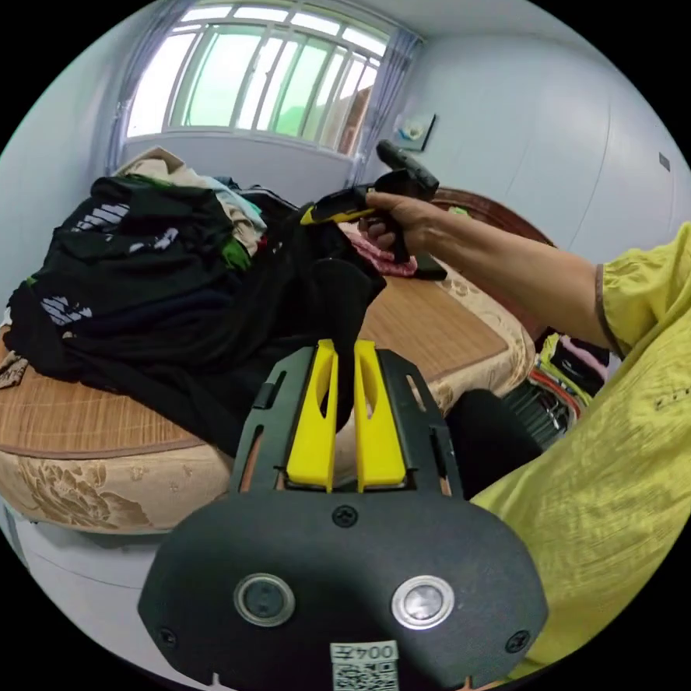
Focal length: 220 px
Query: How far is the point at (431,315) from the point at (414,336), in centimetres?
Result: Approx. 23.5cm.
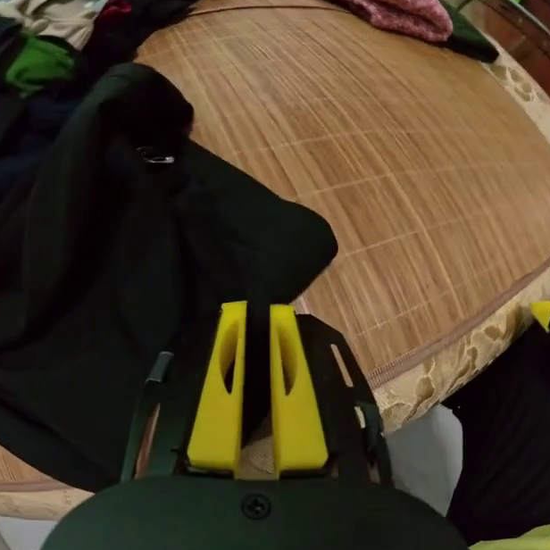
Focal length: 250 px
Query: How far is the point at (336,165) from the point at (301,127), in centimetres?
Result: Approx. 6.4cm.
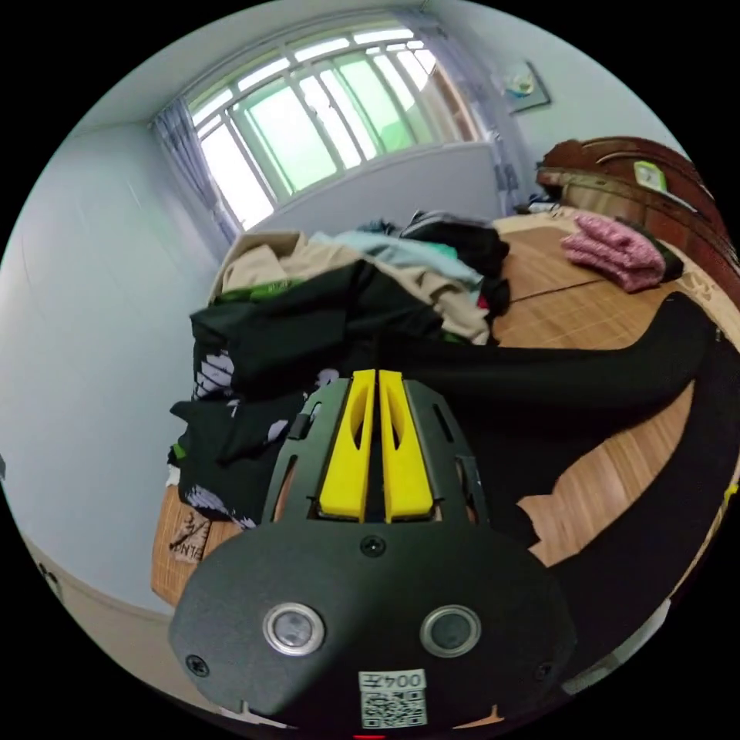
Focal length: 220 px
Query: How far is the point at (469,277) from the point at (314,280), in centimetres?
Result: Approx. 27.6cm.
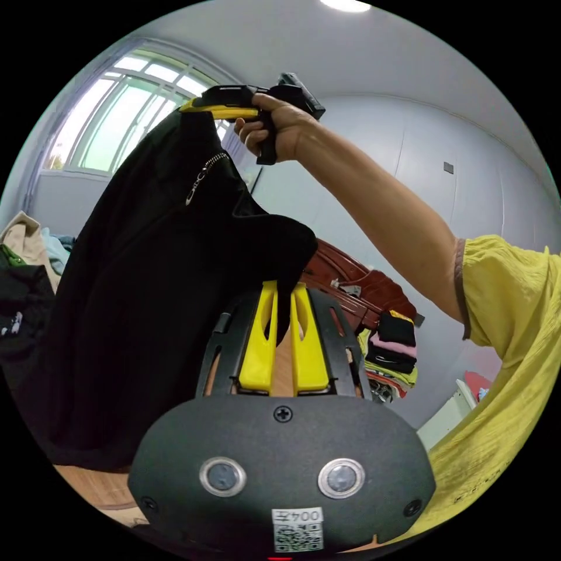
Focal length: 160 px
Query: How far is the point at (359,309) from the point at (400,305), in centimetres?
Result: Approx. 39.0cm.
